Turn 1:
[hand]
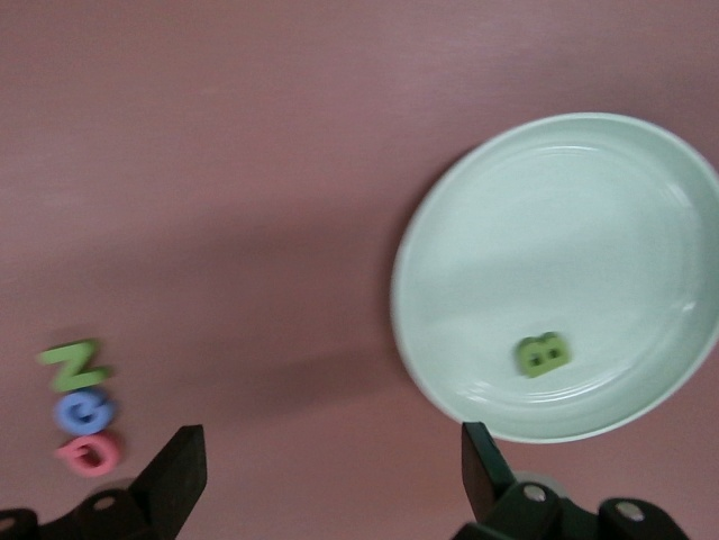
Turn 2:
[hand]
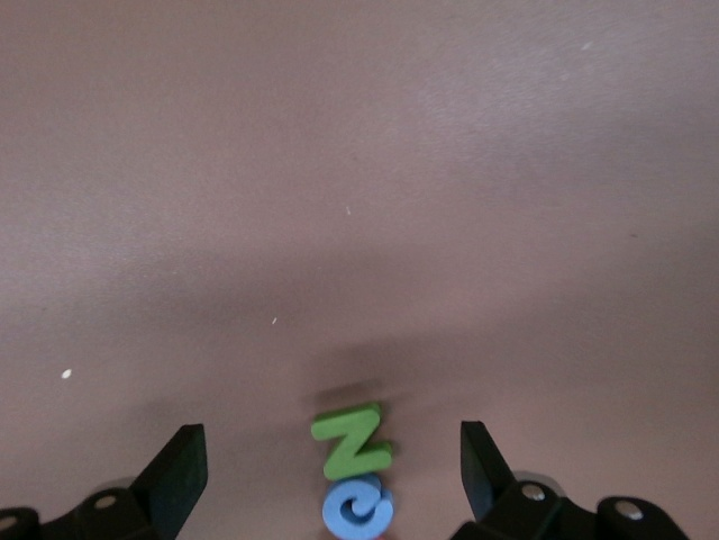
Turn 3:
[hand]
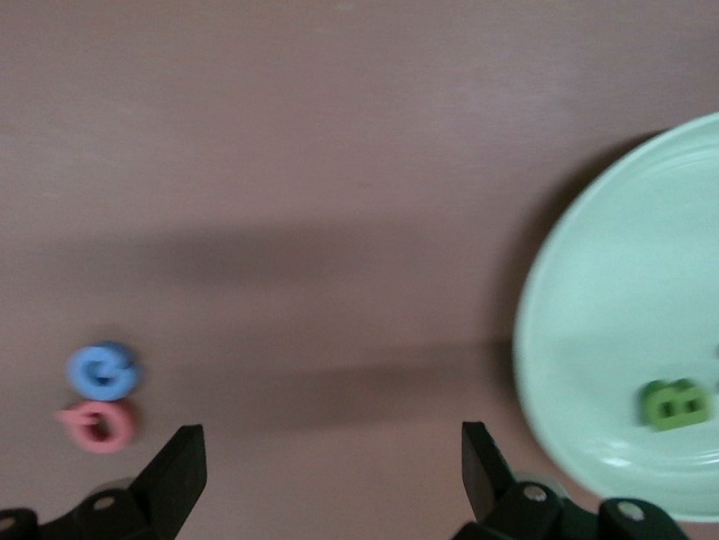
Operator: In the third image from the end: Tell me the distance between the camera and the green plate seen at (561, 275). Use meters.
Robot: About 0.268 m.
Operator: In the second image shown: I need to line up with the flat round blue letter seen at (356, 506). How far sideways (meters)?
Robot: 0.009 m to the right.
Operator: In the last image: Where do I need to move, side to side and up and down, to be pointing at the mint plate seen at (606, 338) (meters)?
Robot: 0.137 m to the right, 0.019 m up.
